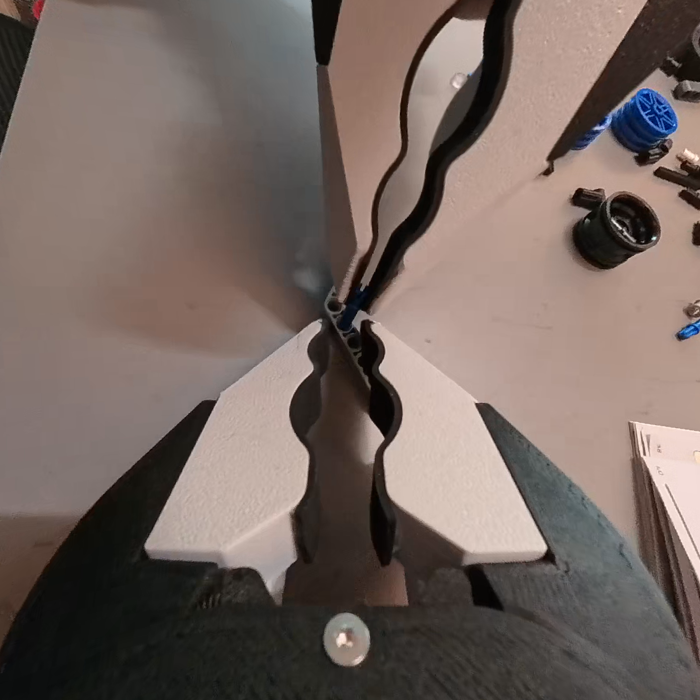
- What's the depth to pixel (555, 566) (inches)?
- Close to 2.4 inches.
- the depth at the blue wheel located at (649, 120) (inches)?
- I'd estimate 8.8 inches.
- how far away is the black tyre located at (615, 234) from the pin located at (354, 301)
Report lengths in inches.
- approx 5.3 inches
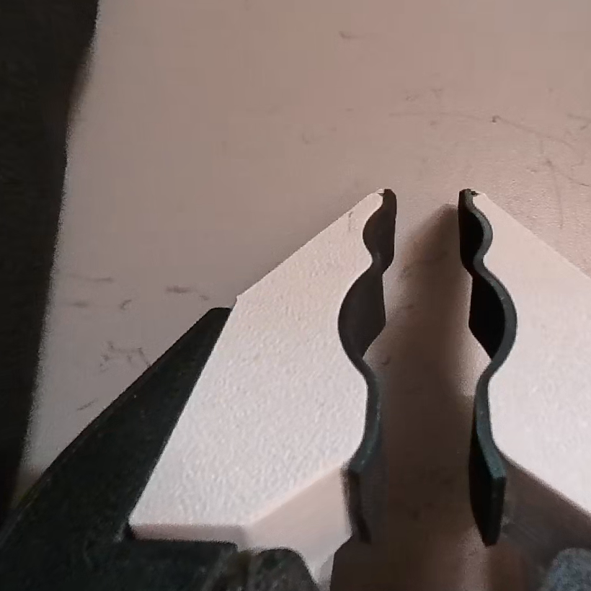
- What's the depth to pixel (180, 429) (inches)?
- Close to 3.2 inches.
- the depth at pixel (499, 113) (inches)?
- I'd estimate 6.2 inches.
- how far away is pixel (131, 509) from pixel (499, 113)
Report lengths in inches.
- approx 5.4 inches
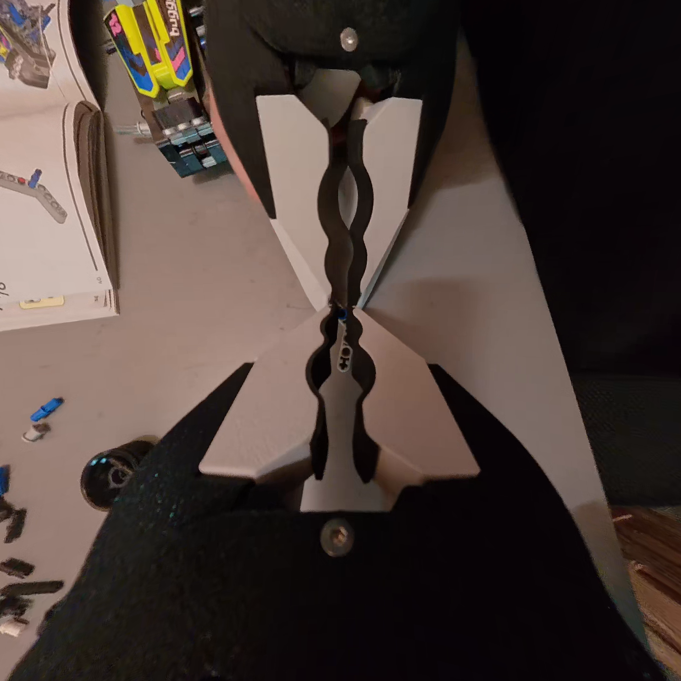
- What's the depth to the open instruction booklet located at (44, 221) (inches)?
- Close to 6.4 inches.
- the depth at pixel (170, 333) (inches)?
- I'd estimate 6.9 inches.
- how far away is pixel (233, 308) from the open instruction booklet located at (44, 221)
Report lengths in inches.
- approx 4.5 inches
